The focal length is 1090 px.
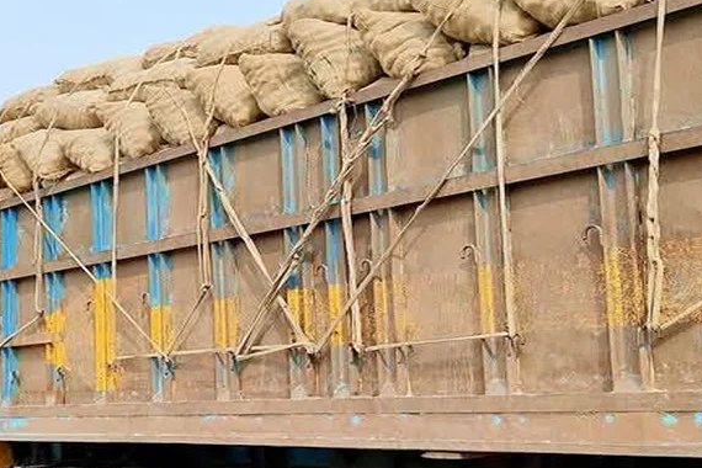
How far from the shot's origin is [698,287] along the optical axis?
3392 mm

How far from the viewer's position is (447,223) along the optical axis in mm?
4096

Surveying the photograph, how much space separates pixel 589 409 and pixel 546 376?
10.7 inches

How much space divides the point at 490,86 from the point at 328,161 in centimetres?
80

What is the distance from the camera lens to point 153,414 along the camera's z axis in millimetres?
4989

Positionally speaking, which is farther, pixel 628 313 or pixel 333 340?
pixel 333 340

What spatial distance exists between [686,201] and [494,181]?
2.31ft

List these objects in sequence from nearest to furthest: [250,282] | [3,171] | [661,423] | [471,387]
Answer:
[661,423] < [471,387] < [250,282] < [3,171]

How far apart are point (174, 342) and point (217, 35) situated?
147 cm

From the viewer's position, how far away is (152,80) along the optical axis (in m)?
5.43

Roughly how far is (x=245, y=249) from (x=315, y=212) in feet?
1.70

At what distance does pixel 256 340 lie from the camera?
4.66 meters

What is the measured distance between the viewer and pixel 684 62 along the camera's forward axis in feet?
11.5

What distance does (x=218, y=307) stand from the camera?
15.9 feet

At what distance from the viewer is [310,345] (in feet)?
14.4

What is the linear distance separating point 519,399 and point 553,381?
138mm

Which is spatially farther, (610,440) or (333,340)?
(333,340)

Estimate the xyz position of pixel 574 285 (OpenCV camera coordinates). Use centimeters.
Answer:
(73, 17, 368)

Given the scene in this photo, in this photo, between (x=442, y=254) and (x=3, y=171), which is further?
(x=3, y=171)

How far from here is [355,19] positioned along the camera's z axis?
4.45 meters

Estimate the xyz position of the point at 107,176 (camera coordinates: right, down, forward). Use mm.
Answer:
(-1239, -294, 5492)

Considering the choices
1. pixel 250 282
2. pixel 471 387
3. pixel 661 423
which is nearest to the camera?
pixel 661 423

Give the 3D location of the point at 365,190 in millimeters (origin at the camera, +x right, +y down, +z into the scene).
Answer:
(52, -171, 4365)
